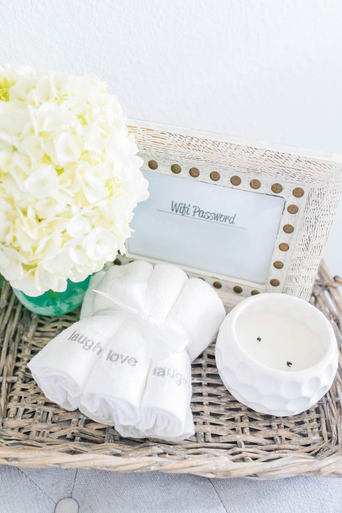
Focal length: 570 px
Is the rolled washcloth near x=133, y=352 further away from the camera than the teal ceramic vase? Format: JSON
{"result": false}
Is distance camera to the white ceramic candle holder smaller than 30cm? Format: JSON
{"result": false}
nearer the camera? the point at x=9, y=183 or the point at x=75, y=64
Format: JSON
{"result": "point at x=9, y=183"}
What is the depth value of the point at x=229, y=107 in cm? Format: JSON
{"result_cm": 55.2}
